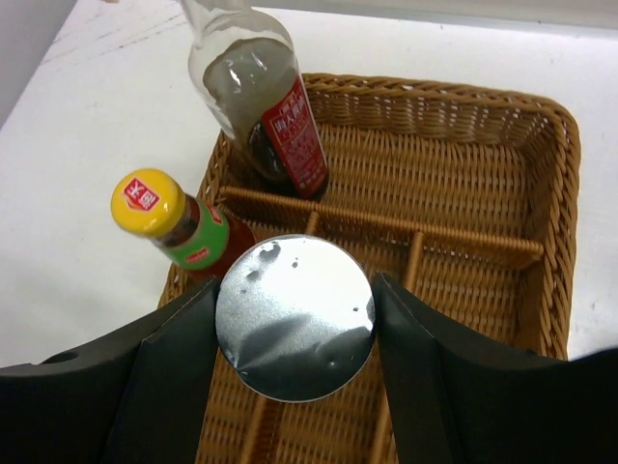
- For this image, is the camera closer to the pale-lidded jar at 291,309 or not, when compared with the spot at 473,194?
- yes
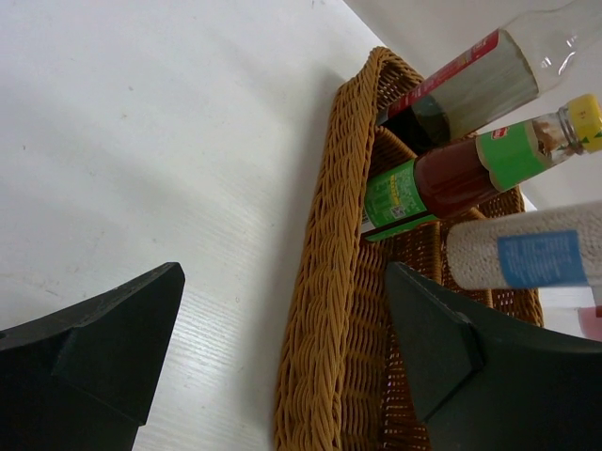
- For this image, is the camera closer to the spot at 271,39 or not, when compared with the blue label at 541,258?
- no
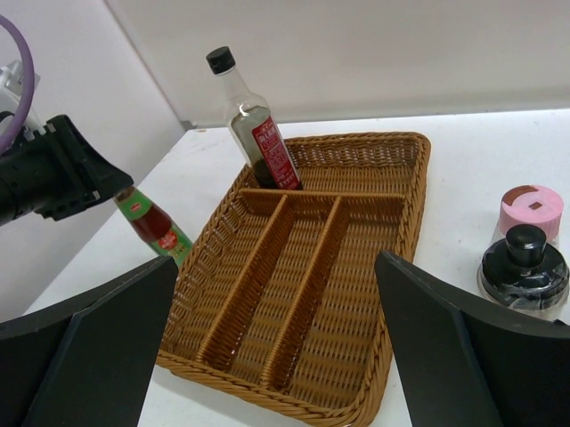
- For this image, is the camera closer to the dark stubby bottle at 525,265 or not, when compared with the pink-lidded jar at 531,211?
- yes
